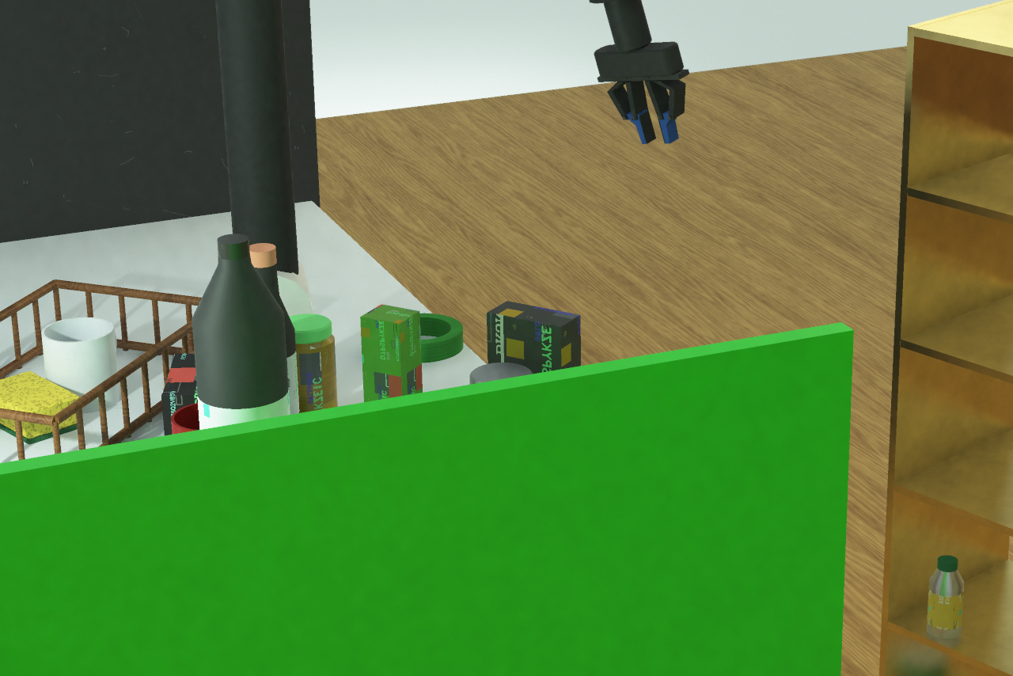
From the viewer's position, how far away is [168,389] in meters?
2.455

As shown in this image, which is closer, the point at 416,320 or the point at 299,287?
the point at 416,320

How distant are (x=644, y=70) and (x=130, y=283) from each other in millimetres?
818

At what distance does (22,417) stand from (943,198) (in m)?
1.394

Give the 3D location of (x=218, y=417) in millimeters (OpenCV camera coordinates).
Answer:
(-276, 76, 2204)

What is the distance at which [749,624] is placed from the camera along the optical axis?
194.3 cm

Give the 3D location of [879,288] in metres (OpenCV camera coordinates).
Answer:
(0.897, -0.119, 5.546)

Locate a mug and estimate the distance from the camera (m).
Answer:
[81, 357], 2.569 m

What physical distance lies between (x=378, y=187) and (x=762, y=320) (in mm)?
1439

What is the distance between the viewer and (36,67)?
122.02 inches

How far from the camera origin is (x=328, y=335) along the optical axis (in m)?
2.494

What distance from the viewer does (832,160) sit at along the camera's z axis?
6.540 meters

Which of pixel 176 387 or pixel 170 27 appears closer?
pixel 176 387

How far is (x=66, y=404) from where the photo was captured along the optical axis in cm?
253.1

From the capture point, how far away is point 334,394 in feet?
8.265

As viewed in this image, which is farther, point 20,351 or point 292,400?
point 20,351

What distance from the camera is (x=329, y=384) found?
8.225 feet

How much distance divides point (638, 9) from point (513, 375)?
18.81 inches
